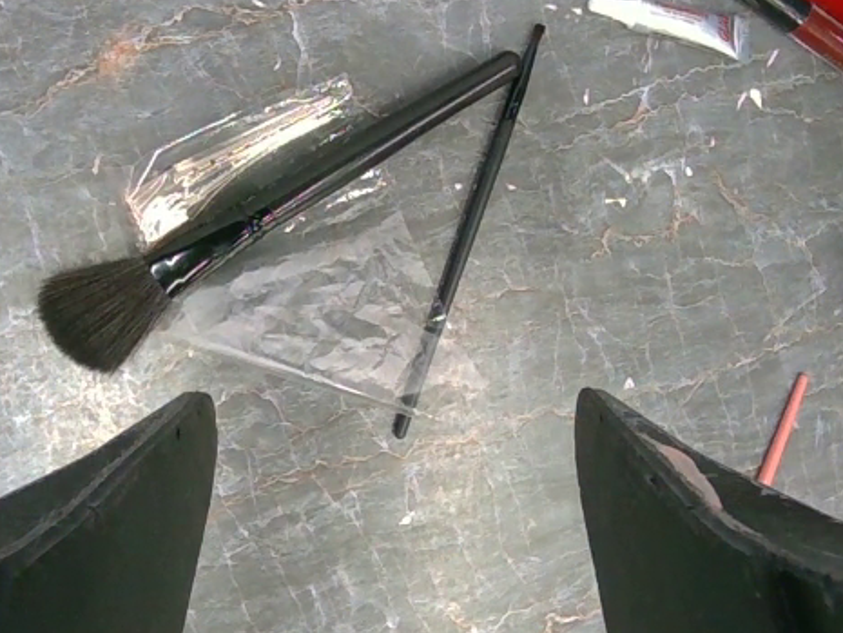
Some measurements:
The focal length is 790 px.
[request] Which way should the wrist camera pan, left or right, to bring the dark lip gloss to the middle of the image?
[reply] Right.
[request] Relative to the dark lip gloss, which way, right or left in the camera view, is the gripper's sideways misalignment?
[reply] Left.
